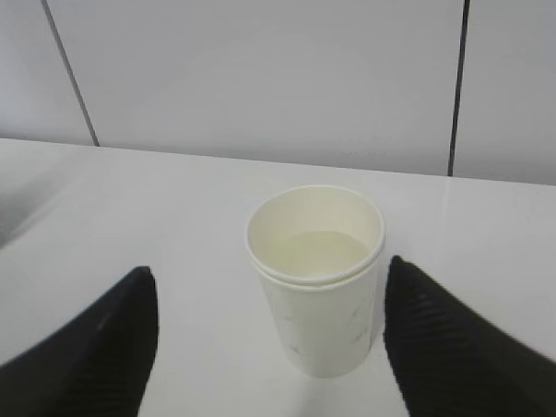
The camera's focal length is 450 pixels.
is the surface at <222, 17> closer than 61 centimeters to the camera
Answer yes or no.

yes

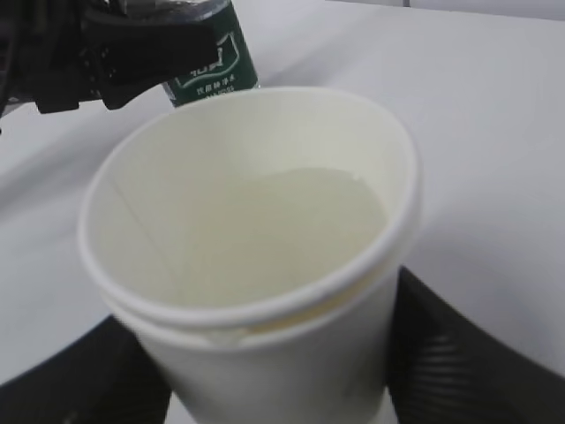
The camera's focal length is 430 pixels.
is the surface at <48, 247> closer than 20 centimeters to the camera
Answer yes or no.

no

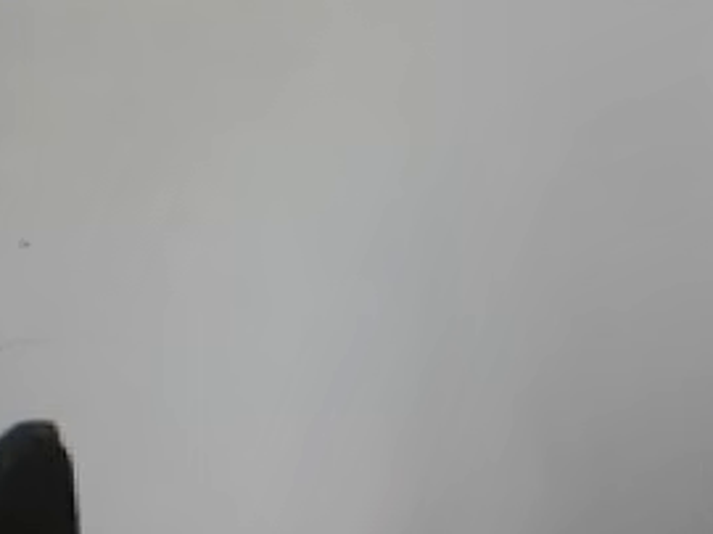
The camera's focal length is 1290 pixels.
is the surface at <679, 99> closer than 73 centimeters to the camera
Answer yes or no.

yes

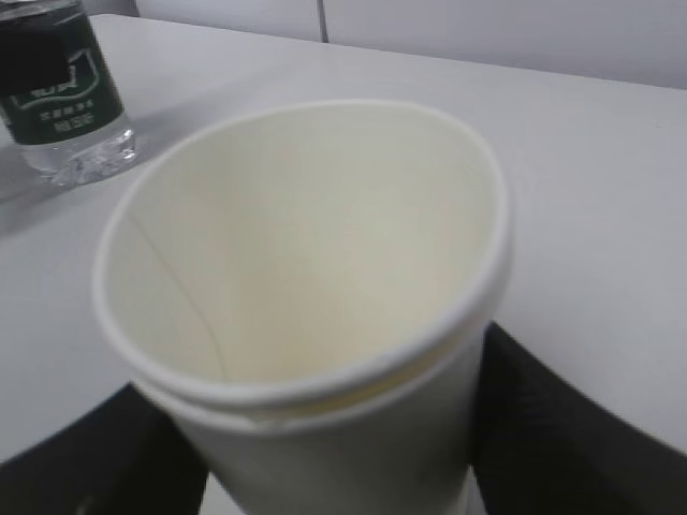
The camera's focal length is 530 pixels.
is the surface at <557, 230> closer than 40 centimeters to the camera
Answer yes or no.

yes

